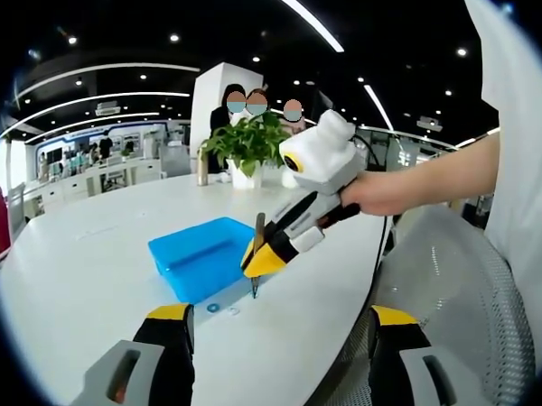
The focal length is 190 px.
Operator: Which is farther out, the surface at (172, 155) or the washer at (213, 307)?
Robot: The surface at (172, 155).
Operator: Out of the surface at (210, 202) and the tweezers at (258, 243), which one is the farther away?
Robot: The surface at (210, 202).
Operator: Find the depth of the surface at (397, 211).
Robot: About 0.19 meters.
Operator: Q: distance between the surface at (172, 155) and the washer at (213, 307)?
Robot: About 2.72 meters.
